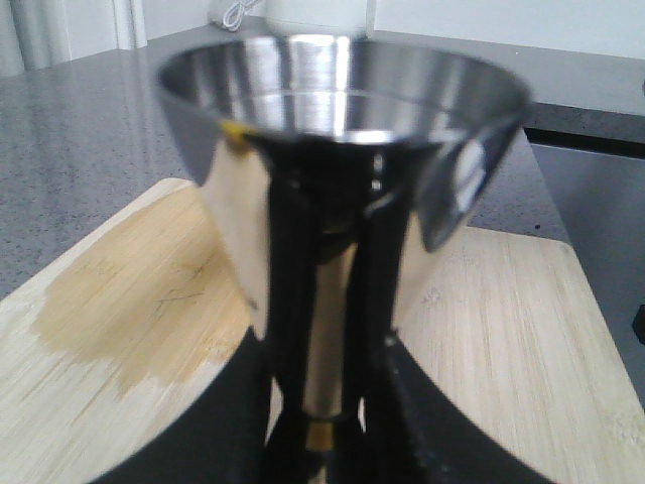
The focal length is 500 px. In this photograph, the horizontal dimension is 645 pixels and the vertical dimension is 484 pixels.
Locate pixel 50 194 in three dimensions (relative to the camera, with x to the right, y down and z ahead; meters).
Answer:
(-0.197, -0.020, 0.363)

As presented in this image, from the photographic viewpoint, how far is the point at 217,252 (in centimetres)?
27.8

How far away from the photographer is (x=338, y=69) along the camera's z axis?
0.127 meters

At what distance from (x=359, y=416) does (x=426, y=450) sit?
0.032 metres

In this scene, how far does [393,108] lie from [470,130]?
0.113ft

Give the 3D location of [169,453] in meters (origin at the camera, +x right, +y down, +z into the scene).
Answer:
(-0.019, 0.029, 0.063)

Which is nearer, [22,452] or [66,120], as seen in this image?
[22,452]

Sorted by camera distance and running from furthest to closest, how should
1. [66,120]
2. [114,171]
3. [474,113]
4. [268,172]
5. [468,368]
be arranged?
[66,120] → [114,171] → [468,368] → [474,113] → [268,172]

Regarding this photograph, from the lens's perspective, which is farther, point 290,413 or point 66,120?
point 66,120

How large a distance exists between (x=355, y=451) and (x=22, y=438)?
0.439 feet

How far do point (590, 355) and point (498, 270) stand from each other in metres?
0.068

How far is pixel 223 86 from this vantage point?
0.379 feet

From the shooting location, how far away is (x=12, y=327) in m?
0.216

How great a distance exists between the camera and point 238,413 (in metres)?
0.073

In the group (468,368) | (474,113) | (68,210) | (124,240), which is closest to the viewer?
(474,113)

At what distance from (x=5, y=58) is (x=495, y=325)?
66.1 cm

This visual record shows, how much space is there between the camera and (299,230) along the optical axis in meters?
0.069

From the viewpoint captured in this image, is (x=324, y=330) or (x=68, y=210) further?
(x=68, y=210)

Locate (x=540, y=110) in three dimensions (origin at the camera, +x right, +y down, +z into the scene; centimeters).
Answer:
(31.5, -16.1, 72.5)

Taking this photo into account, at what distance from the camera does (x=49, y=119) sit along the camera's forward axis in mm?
501

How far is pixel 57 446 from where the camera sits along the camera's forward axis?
0.169 metres

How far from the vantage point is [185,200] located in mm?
331

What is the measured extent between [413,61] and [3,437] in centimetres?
17.9
